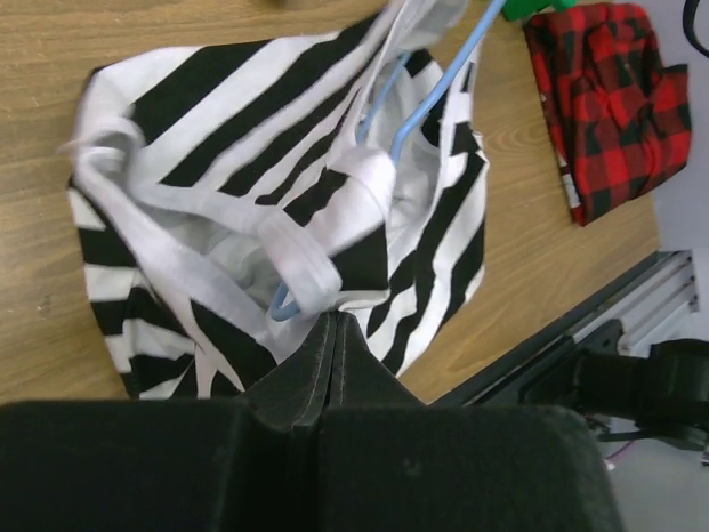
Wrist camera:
How far does the spot at column 226, row 330 lie from the point of view of this shot?
[A] 13.8cm
[B] 9.4cm
[C] 20.3cm
[D] 29.8cm
Answer: [C] 20.3cm
Depth estimate for the spot at column 151, row 225, please.
[A] 21.1cm
[B] 4.9cm
[C] 10.1cm
[D] 43.9cm
Answer: [A] 21.1cm
what is distance of the spot at column 692, row 444 to the camera
[A] 35.7cm
[B] 62.5cm
Answer: [A] 35.7cm
